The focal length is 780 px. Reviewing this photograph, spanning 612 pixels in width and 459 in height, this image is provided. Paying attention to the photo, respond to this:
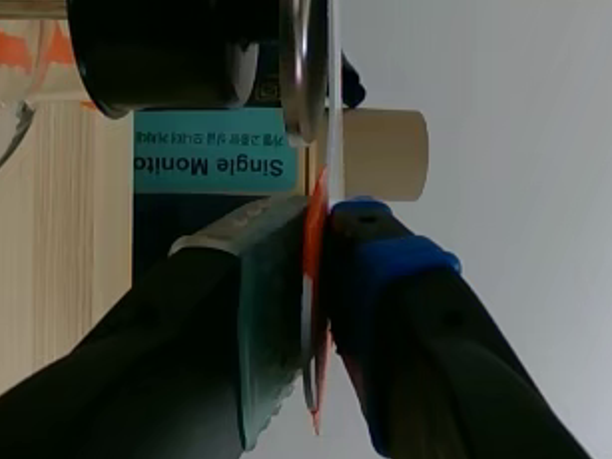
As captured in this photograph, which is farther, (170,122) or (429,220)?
(429,220)

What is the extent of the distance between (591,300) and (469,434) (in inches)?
56.74

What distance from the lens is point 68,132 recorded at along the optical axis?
42.0 cm

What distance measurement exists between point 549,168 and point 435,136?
19.4 cm

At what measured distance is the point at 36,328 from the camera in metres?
0.39

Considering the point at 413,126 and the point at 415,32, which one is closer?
the point at 413,126

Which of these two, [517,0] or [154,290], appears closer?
[154,290]

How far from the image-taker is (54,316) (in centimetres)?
40.6

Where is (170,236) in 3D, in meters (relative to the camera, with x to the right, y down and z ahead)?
(-0.096, 0.005, 0.575)

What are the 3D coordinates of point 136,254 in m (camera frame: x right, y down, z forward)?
(-0.120, 0.017, 0.576)

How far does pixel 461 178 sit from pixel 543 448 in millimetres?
1204

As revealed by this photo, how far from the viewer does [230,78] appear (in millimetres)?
136

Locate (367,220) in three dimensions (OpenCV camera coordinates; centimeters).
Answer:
(0.9, -0.1, 11.7)

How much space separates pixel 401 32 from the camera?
42.36 inches

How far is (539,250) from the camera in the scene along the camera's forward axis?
52.65 inches

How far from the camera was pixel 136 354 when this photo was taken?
0.08 metres

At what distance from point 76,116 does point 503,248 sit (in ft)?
3.37

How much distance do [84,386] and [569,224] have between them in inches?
51.13

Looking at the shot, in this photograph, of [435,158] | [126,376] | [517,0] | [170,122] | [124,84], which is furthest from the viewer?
[435,158]

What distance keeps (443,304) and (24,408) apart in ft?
0.15

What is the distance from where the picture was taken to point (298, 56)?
0.12 meters

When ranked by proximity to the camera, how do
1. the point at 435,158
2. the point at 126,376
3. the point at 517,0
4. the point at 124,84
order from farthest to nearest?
the point at 435,158
the point at 517,0
the point at 124,84
the point at 126,376

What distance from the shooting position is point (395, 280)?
0.327 ft
